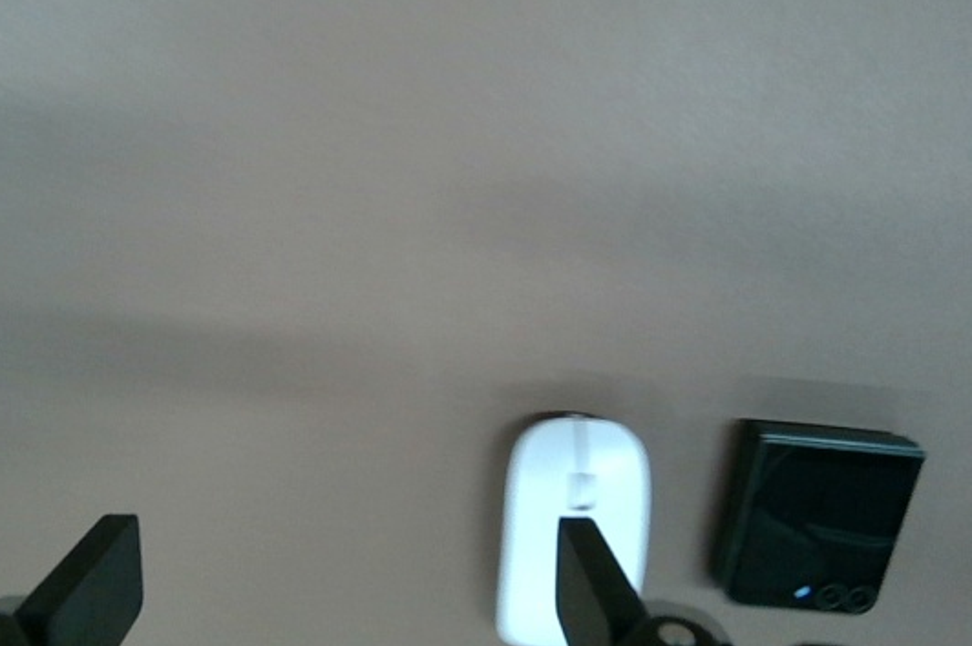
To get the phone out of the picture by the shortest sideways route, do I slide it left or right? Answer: Right.
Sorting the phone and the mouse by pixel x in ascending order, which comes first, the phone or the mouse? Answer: The mouse.
